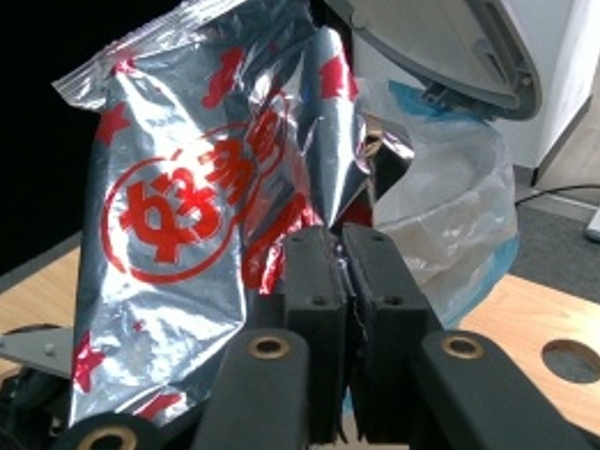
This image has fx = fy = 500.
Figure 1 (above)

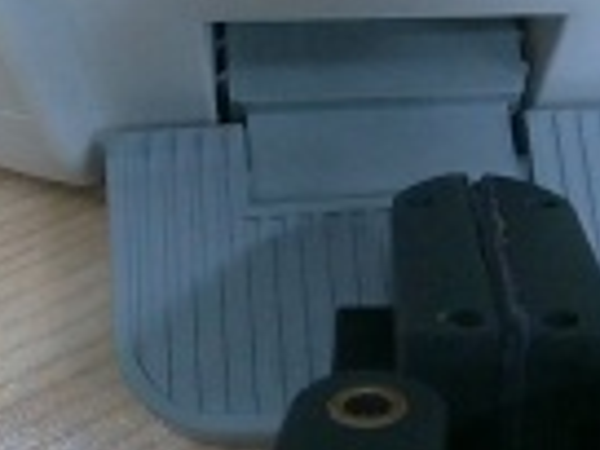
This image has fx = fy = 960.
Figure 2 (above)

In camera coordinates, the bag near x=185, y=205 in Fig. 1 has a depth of 13.7 cm.
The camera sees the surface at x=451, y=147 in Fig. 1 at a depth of 28.6 cm.
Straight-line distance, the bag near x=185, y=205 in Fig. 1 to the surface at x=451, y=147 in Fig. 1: 19.4 cm.
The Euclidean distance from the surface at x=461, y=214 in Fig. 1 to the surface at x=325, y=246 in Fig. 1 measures 13.9 cm.
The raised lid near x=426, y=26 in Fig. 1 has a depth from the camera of 26.5 cm.
